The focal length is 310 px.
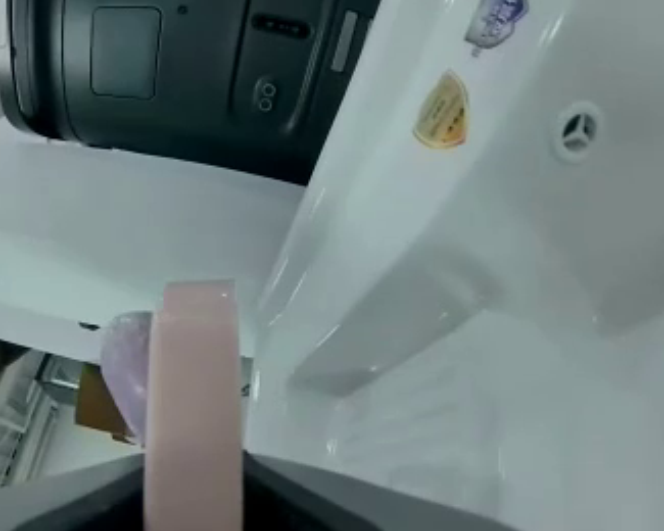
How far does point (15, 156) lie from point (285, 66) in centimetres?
49.5

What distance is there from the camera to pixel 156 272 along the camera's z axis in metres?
0.339

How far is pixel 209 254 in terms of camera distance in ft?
1.210

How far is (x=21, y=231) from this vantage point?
26.4 centimetres

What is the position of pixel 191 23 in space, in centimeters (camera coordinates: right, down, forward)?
(-18.6, -40.0, 40.5)

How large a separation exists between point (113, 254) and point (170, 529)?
35.3cm

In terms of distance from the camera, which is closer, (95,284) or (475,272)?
(475,272)

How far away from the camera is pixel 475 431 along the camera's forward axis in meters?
0.171

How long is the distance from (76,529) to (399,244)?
18.9 centimetres

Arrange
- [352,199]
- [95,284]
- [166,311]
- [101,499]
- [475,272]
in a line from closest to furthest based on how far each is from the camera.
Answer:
[101,499] < [166,311] < [475,272] < [352,199] < [95,284]

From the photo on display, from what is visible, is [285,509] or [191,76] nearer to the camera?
[285,509]

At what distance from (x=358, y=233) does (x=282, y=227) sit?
0.253 metres

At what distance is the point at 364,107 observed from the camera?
22.9 centimetres

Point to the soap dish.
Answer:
[127, 372]

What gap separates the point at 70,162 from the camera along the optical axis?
38.0 centimetres

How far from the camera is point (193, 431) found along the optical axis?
0.225 ft

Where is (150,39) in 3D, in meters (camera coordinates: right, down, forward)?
(-0.259, -0.391, 0.399)

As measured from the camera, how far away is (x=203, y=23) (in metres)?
0.410
